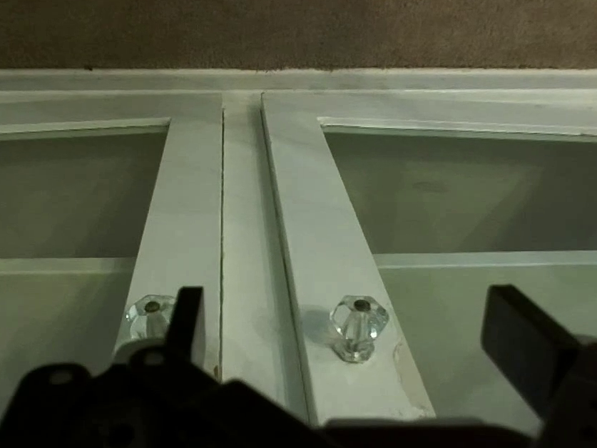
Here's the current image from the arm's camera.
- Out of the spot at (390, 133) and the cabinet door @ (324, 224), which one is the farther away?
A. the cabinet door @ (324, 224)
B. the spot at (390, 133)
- B.
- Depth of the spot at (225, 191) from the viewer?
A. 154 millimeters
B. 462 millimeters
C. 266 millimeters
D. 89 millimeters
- B.
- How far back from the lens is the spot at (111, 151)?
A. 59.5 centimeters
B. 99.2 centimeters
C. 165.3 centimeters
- A.
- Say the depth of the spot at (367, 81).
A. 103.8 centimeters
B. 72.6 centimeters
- B.
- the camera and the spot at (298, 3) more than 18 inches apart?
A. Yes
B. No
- A.
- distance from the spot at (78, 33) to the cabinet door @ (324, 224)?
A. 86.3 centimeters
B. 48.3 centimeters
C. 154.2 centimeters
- B.
